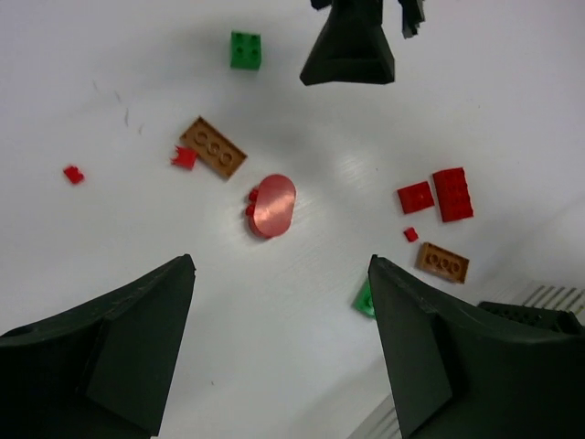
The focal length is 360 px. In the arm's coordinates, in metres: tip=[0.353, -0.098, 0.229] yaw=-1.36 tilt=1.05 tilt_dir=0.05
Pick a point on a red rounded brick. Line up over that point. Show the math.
Red rounded brick: at (271, 205)
Spot straight below the gripper: (229, 273)
Error right in the picture ~ 0.036 m
Error up in the picture ~ 0.065 m
Picture right, in the arm's axes = (cos(yaw), sin(yaw)) = (cos(-1.36), sin(-1.36)) = (0.209, -0.978)
Picture up, in the arm's axes = (-sin(yaw), cos(yaw)) = (0.978, 0.209)
Move = error right * picture right + error up * picture up = 0.036 * (0.209, -0.978) + 0.065 * (0.978, 0.209) = (0.071, -0.022) m
Goal = tip + move = (0.353, -0.098) + (0.071, -0.022) = (0.424, -0.120) m
Distance to move = sqrt(0.071**2 + (-0.022)**2) = 0.074 m
Lined up before moving (within 0.02 m)? 0.074 >= 0.02, so no
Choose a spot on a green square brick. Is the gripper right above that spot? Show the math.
Green square brick: at (245, 49)
Spot straight below the gripper: (229, 273)
Error right in the picture ~ 0.008 m
Error up in the picture ~ 0.232 m
Picture right, in the arm's axes = (cos(yaw), sin(yaw)) = (cos(-1.36), sin(-1.36)) = (0.209, -0.978)
Picture up, in the arm's axes = (-sin(yaw), cos(yaw)) = (0.978, 0.209)
Move = error right * picture right + error up * picture up = 0.008 * (0.209, -0.978) + 0.232 * (0.978, 0.209) = (0.229, 0.041) m
Goal = tip + move = (0.353, -0.098) + (0.229, 0.041) = (0.582, -0.057) m
Distance to move = sqrt(0.229**2 + 0.041**2) = 0.233 m
Lined up (within 0.02 m)? 0.233 >= 0.02, so no
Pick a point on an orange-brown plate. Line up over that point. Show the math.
Orange-brown plate: at (212, 146)
Spot straight below the gripper: (229, 273)
Error right in the picture ~ -0.022 m
Error up in the picture ~ 0.128 m
Picture right, in the arm's axes = (cos(yaw), sin(yaw)) = (cos(-1.36), sin(-1.36)) = (0.209, -0.978)
Picture up, in the arm's axes = (-sin(yaw), cos(yaw)) = (0.978, 0.209)
Move = error right * picture right + error up * picture up = -0.022 * (0.209, -0.978) + 0.128 * (0.978, 0.209) = (0.121, 0.048) m
Goal = tip + move = (0.353, -0.098) + (0.121, 0.048) = (0.474, -0.050) m
Distance to move = sqrt(0.121**2 + 0.048**2) = 0.130 m
Lined up before moving (within 0.02 m)? 0.130 >= 0.02, so no
